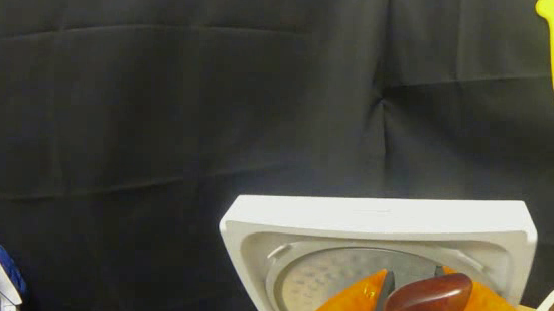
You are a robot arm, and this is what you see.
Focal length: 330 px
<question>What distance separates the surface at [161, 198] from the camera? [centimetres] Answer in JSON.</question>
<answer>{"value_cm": 83.1}</answer>
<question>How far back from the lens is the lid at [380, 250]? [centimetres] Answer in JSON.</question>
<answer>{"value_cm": 21.0}</answer>
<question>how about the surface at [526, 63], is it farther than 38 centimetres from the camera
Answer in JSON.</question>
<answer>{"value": true}</answer>
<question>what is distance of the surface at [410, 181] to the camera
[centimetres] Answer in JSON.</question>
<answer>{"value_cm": 83.5}</answer>
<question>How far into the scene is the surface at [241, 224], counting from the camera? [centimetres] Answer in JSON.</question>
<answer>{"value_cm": 24.3}</answer>
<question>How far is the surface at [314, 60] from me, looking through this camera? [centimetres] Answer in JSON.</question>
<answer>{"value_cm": 85.7}</answer>
